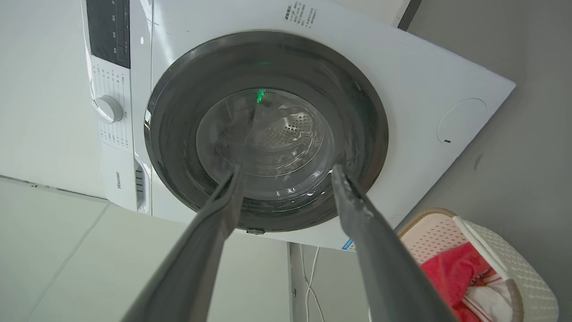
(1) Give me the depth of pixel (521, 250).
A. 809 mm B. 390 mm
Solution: B
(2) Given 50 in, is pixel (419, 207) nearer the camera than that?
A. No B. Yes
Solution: B
